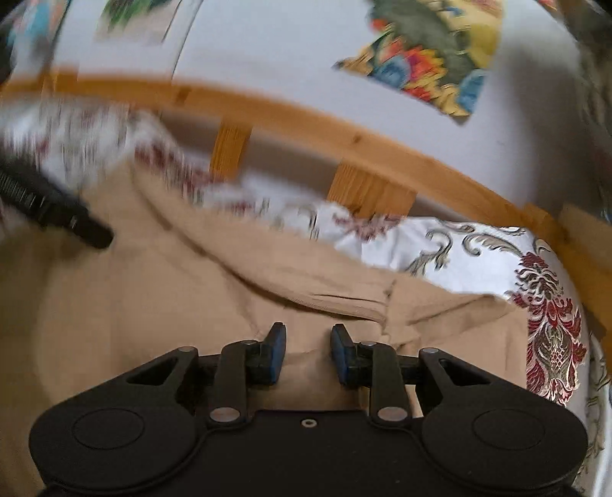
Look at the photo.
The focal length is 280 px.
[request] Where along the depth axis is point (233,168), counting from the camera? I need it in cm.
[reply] approx. 40.9 cm
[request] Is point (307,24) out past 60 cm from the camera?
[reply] no
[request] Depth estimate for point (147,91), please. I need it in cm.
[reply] approx. 36.3 cm
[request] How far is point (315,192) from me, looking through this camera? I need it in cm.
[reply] approx. 42.2 cm
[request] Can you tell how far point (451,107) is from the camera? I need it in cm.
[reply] approx. 38.1 cm
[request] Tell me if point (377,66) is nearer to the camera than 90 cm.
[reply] yes
